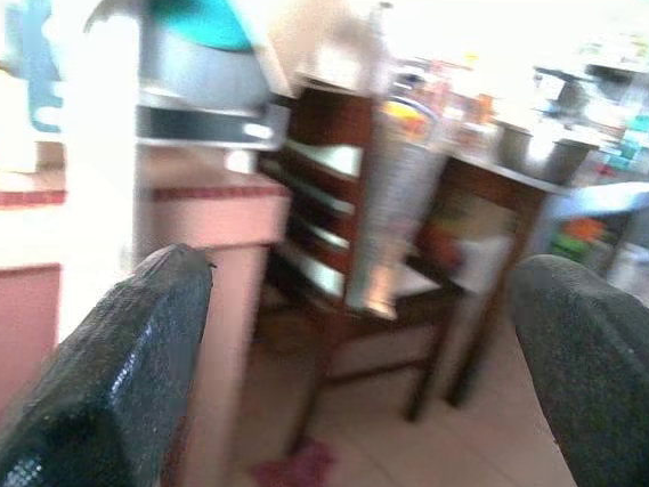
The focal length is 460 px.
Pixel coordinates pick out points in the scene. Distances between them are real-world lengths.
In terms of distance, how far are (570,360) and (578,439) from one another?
1.3 cm

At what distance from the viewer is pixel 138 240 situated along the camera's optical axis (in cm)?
48.7

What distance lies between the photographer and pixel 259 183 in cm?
64.4

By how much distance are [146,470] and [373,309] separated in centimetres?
89.4

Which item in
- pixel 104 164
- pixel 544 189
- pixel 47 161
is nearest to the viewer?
pixel 104 164

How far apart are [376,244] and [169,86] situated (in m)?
0.568

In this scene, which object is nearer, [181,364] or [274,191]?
[181,364]

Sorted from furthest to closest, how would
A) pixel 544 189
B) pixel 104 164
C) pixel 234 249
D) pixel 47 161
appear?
1. pixel 544 189
2. pixel 234 249
3. pixel 47 161
4. pixel 104 164

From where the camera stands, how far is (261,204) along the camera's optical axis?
2.057 feet

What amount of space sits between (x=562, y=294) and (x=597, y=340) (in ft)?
0.039

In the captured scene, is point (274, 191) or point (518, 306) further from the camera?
point (274, 191)

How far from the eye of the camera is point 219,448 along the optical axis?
84.7cm

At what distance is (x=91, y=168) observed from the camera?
441 millimetres

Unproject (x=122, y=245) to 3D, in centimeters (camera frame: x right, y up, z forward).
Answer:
(-21.3, -0.2, 47.6)

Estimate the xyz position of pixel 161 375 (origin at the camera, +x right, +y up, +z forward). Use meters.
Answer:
(-0.026, -0.021, 0.071)

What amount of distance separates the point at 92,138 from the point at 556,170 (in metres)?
1.024

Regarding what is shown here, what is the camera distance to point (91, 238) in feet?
1.541

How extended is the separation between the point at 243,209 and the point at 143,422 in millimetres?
555

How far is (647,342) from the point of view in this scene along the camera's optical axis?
0.221 feet

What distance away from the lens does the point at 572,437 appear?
78 mm

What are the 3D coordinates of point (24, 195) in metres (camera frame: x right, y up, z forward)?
(-0.301, 0.048, 0.450)

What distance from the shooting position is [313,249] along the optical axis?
36.59 inches

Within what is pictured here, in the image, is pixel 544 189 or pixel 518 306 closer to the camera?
pixel 518 306
